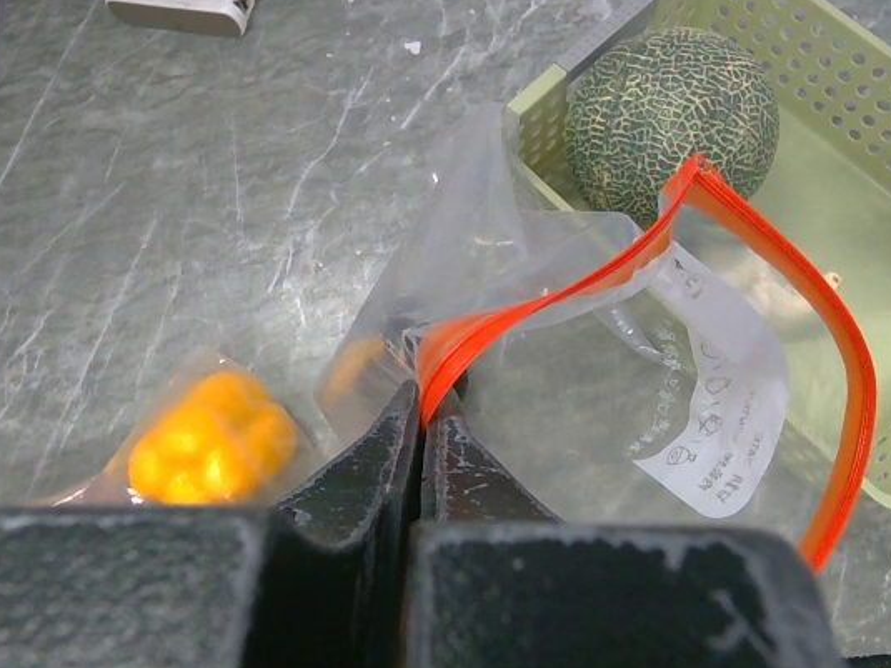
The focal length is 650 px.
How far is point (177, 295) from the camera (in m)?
0.440
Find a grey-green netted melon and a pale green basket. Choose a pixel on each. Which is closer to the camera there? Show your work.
Grey-green netted melon: pixel (671, 94), depth ≈ 32.6 cm
Pale green basket: pixel (883, 165), depth ≈ 42.2 cm
Compare the depths: 32.6 < 42.2
Closer: grey-green netted melon
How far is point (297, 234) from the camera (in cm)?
44.8
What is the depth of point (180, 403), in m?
0.339
